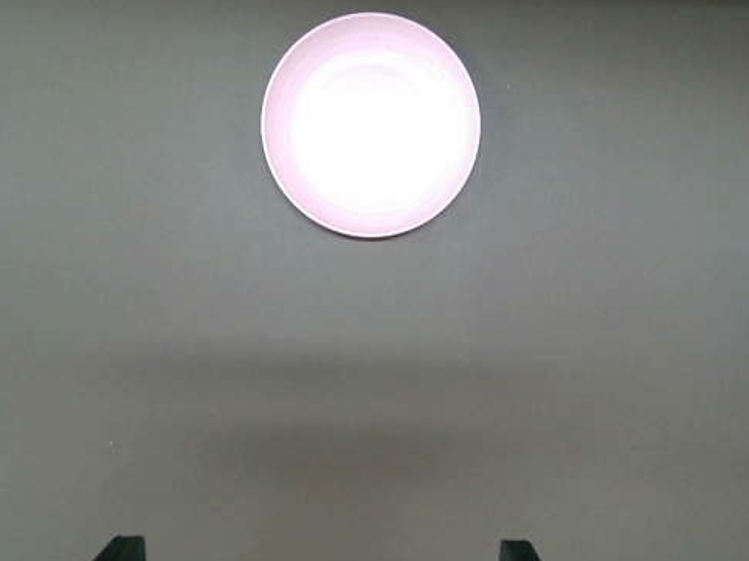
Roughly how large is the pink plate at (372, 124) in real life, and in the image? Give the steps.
Real size ≈ 19.6 cm
Edges: (370, 13), (370, 237)
Size in the image = 237 - 13 = 224 px
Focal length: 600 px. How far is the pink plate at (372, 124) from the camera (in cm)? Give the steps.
Depth = focal length × real size / size in the image = 600 × 19.6 / 224 = 52.5 cm
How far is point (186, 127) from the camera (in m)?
0.56
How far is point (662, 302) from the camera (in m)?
0.58
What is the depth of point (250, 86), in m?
0.55
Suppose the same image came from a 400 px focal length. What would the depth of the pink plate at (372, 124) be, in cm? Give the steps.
Depth = focal length × real size / size in the image = 400 × 19.6 / 224 = 35.0 cm
